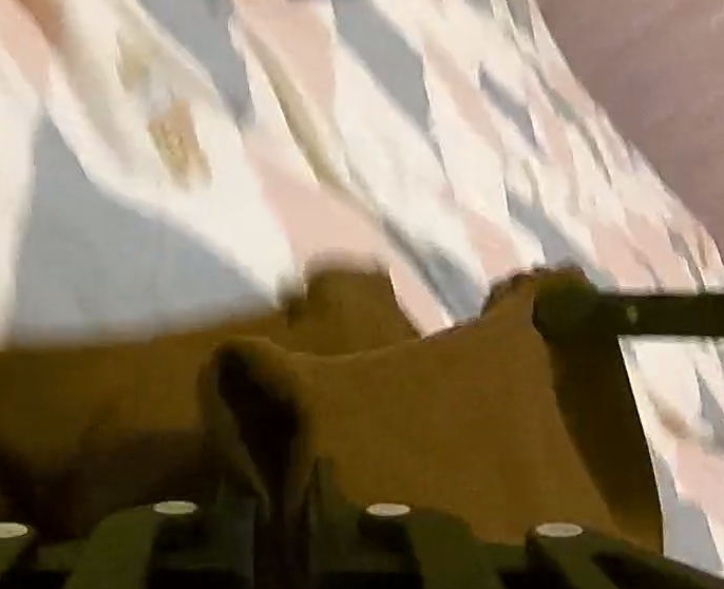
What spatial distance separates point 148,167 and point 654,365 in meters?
0.525

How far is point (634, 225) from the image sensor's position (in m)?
0.920

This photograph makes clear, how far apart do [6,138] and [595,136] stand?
92.0 cm

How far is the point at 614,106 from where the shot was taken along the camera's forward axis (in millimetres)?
1910

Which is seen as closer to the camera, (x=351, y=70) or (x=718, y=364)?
(x=351, y=70)

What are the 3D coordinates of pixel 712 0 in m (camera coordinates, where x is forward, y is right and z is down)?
(1.752, 0.887, -0.727)

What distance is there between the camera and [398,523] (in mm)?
102

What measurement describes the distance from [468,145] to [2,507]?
52.2 cm

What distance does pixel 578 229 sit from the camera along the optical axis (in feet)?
2.399

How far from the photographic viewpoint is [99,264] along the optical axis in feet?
0.776

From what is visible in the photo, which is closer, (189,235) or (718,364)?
(189,235)

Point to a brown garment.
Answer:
[438,409]

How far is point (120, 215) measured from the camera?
258 mm

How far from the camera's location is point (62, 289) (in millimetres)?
219

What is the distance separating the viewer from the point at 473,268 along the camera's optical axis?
0.513m

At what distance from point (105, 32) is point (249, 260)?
0.379ft

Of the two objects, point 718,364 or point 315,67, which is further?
point 718,364

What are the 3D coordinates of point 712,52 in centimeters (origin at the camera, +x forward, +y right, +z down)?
(178.0, 88.2, -59.7)
